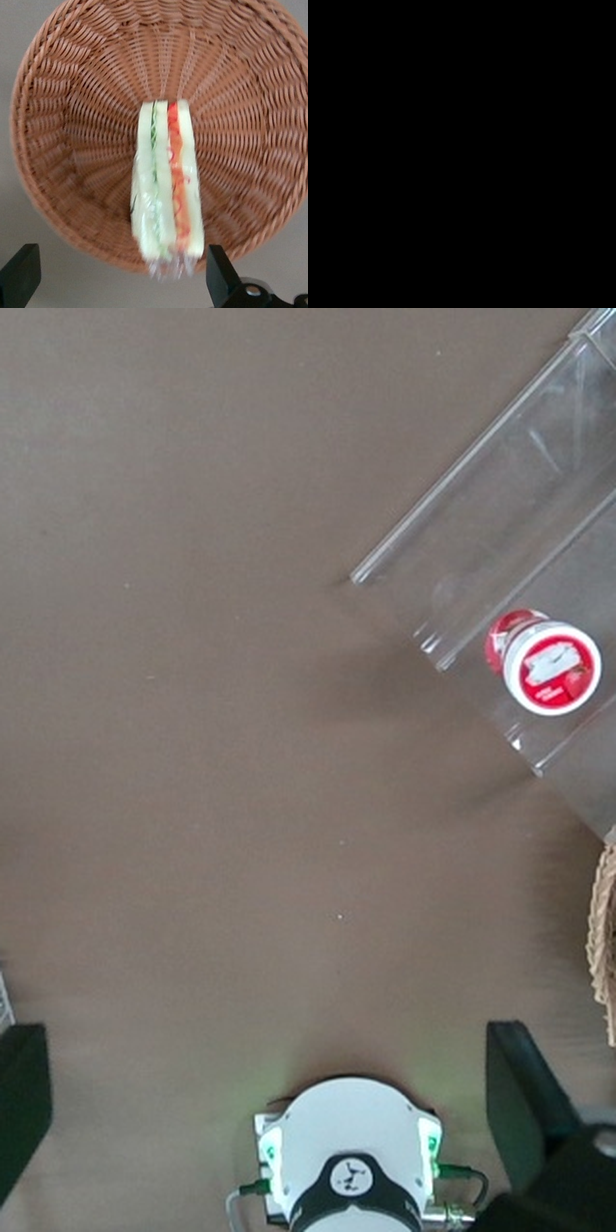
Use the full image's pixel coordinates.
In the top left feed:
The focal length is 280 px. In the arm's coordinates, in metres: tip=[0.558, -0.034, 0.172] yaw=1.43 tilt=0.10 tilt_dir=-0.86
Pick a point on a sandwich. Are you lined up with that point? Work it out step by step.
Sandwich: at (167, 192)
Spot straight below the gripper: (136, 201)
Error right in the image ~ 0.025 m
Error up in the image ~ 0.009 m
Image right, in the arm's axes = (cos(yaw), sin(yaw)) = (cos(1.43), sin(1.43)) = (0.140, 0.990)
Image up, in the arm's axes = (-sin(yaw), cos(yaw)) = (-0.990, 0.140)
Move = error right * image right + error up * image up = 0.025 * (0.140, 0.990) + 0.009 * (-0.990, 0.140) = (-0.005, 0.026) m
Target = tip + move = (0.558, -0.034) + (-0.005, 0.026) = (0.553, -0.008) m
Length of the move = sqrt((-0.005)**2 + 0.026**2) = 0.026 m
Lined up (within 0.02 m)? 0.026 >= 0.02, so no
